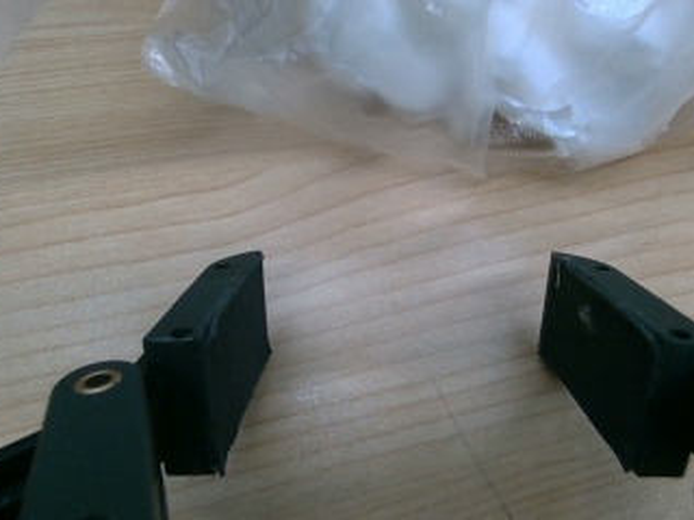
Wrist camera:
Query: For this image, is point (638, 109) less than 20 cm away from the camera? Yes or no?
Result: Yes
Query: What's the depth of point (519, 328) in this frame?
Result: 10.9 cm
Query: From this vantage point, how far off is point (463, 167)?
Result: 12.9 cm
Query: I need to know if point (348, 349) is closer than 20 cm to the camera. Yes or no?
Result: Yes
Query: What's the z-distance of point (393, 293) from the camera?
Result: 11.4 cm
Query: Depth estimate for point (532, 358), please.
Result: 10.6 cm
Query: Quick one: depth of point (213, 202)?
Result: 12.9 cm
Query: Report the point-to-point distance between point (519, 328) and point (213, 202).
Result: 8.5 cm
